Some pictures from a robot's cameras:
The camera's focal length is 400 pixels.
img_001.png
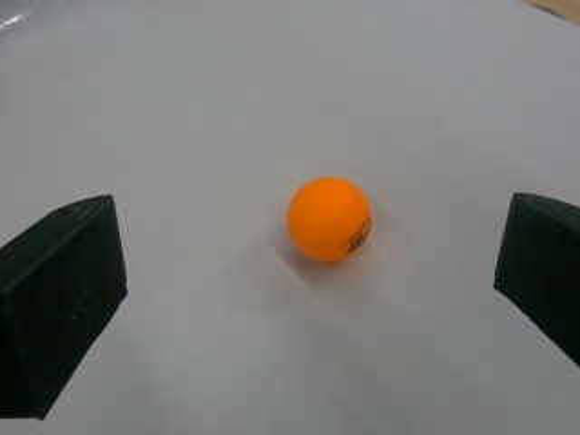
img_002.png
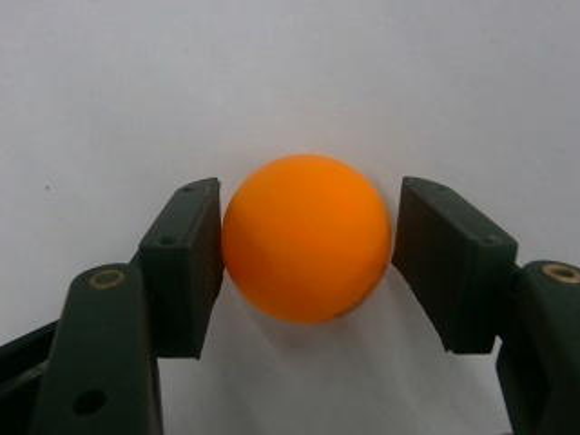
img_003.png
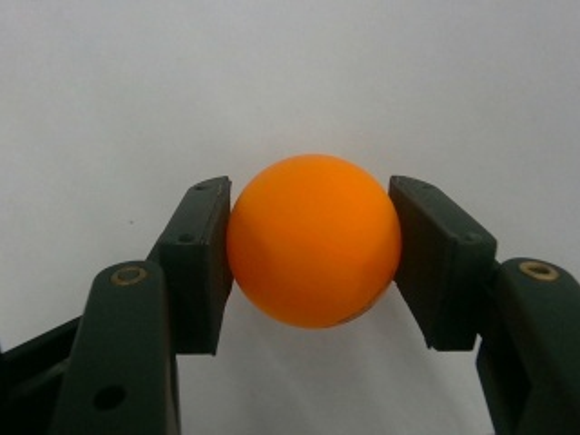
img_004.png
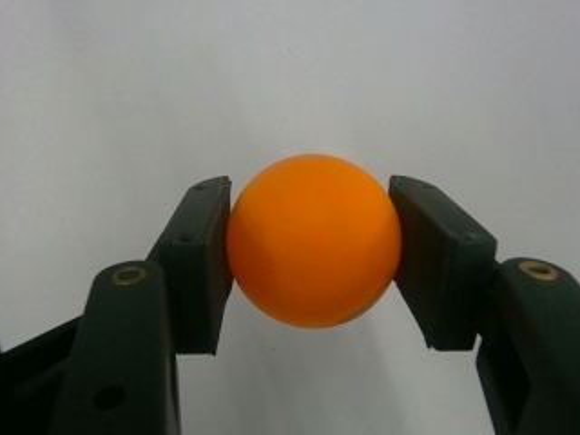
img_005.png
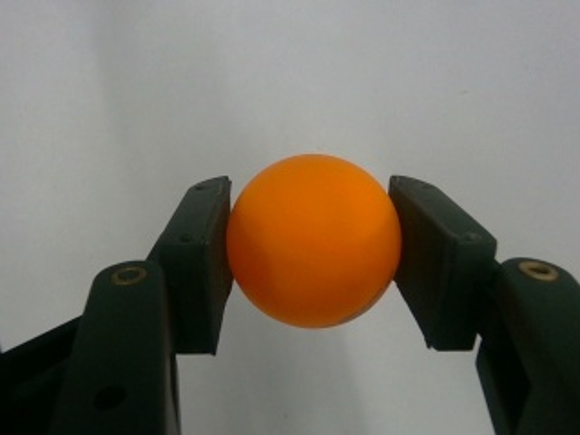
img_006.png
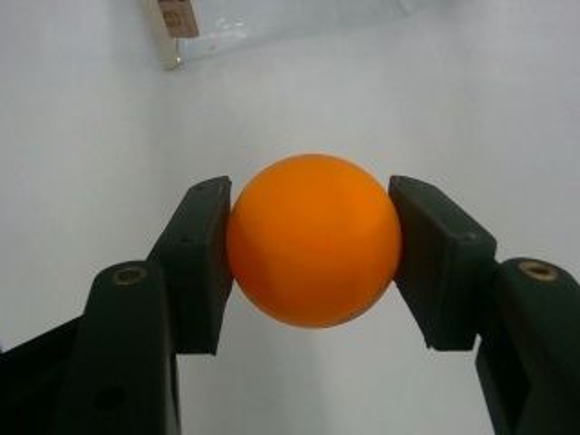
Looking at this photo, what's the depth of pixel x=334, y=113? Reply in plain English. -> 0.255 metres, roughly.
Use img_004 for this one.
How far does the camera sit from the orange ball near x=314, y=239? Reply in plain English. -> Approximately 0.087 metres.
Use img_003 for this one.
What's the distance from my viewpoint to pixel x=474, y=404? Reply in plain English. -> It's roughly 0.129 metres from the lens.
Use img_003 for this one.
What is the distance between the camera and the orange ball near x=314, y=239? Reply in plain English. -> Roughly 0.087 metres from the viewpoint.
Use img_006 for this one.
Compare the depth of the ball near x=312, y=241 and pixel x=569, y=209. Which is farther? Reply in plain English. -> Pixel x=569, y=209, it's more distant.
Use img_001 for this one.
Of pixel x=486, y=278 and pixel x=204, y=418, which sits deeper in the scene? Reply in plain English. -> Pixel x=486, y=278.
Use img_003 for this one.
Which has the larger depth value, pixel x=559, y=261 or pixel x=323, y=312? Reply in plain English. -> I think pixel x=559, y=261.
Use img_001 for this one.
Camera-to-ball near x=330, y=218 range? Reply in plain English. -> The camera is 0.176 metres from the ball near x=330, y=218.
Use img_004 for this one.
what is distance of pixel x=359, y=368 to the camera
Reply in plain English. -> Close to 0.170 metres.
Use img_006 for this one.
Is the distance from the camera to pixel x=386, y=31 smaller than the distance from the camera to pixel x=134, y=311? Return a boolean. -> false
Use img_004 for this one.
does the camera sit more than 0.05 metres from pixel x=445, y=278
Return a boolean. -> true
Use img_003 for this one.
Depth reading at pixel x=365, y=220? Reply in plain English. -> It's about 0.089 metres away.
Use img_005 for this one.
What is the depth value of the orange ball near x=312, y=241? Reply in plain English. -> That's 0.087 metres.
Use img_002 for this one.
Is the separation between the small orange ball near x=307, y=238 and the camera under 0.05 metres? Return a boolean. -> false
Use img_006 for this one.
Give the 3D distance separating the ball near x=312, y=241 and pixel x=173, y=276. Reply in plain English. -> 0.030 metres
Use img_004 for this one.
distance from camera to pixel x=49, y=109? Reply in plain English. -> I'd say 0.195 metres.
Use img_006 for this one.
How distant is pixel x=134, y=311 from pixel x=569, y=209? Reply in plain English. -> Looks like 0.263 metres.
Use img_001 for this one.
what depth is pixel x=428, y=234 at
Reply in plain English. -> About 0.206 metres.
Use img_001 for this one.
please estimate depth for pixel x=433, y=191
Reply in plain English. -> Somewhere near 0.219 metres.
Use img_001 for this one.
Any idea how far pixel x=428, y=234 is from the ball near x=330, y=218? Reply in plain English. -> About 0.062 metres, straight-line.
